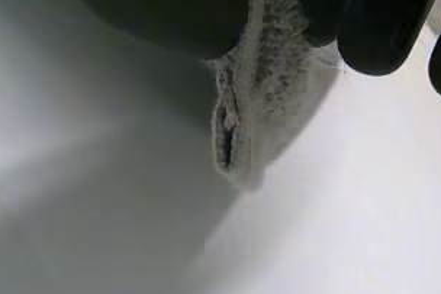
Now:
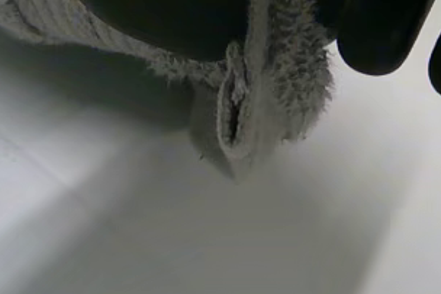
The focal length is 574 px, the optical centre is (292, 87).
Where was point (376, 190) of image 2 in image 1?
out of view
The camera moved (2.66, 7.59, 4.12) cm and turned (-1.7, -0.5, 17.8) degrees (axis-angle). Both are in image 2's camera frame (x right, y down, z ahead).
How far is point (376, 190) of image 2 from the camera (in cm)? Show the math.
In image 1: out of view, so can't triangulate
Estimated depth ≈ 23.2 cm
